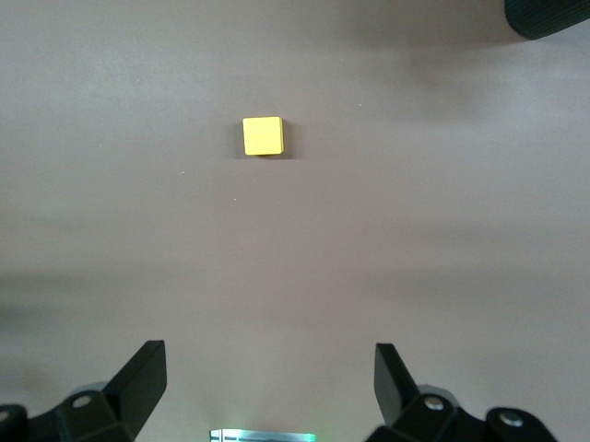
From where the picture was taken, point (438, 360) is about 602 mm away.
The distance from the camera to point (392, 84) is 505 mm.
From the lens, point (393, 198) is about 542 mm away.
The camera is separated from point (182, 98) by 521 mm.
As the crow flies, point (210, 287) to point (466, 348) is 439 mm.
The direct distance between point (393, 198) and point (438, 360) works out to 293 mm.
